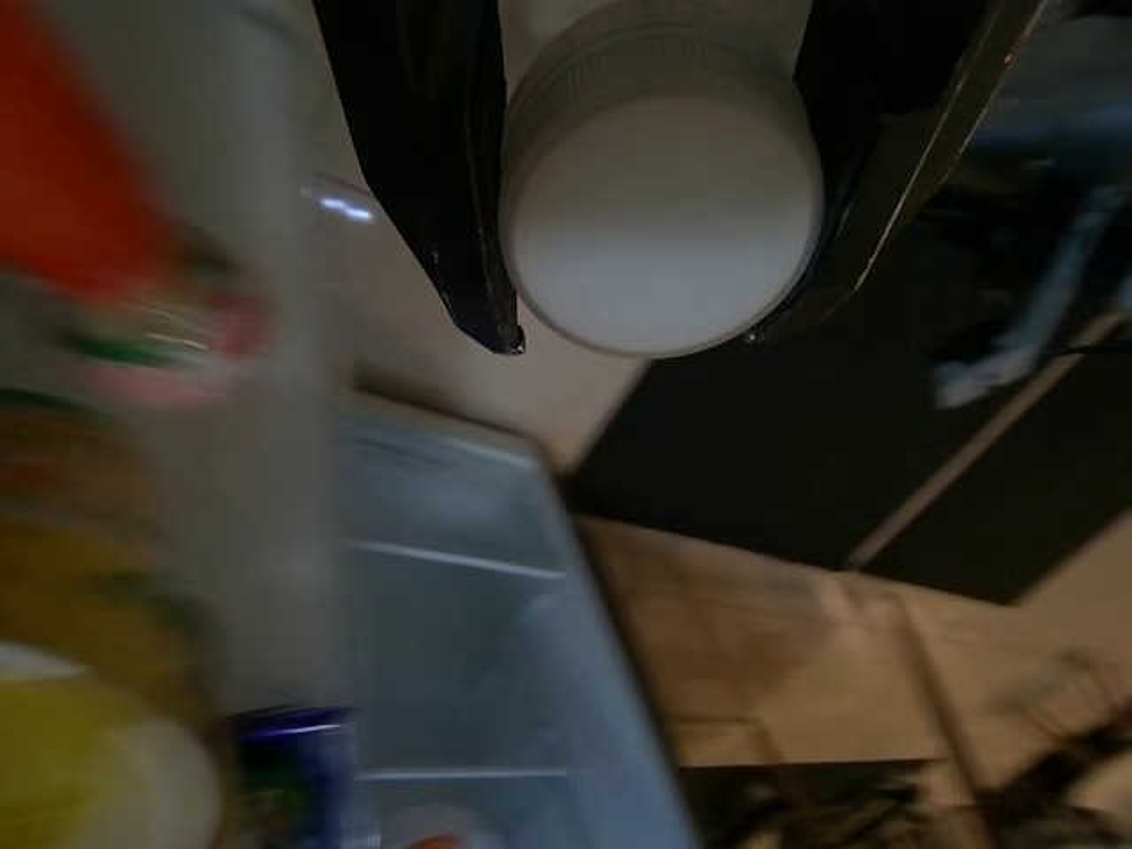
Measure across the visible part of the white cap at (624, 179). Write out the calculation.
Actual size ≈ 3.2 cm
Opposite edges: (503, 179), (821, 179)
Apparent size = 821 - 503 = 318 px
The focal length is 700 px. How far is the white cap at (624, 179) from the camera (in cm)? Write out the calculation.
Distance = focal length * actual size / apparent size = 700 * 3.2 / 318 = 7.0 cm
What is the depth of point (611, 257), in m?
0.076
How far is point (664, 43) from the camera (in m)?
0.070
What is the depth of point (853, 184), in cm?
7.1
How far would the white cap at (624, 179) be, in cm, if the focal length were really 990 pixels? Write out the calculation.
Distance = focal length * actual size / apparent size = 990 * 3.2 / 318 = 10.0 cm
